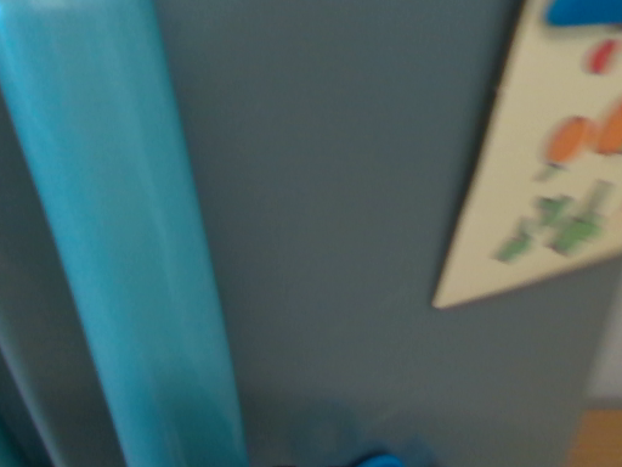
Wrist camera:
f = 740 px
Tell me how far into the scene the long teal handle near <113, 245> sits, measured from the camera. Around 9.4 cm.
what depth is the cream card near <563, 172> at Around 15.6 cm.
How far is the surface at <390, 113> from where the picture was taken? Around 12.5 cm.
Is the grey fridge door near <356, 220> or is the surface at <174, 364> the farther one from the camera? The grey fridge door near <356, 220>.
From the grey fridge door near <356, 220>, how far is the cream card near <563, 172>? Around 5.0 cm.
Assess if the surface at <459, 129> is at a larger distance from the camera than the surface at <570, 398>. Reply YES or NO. NO.
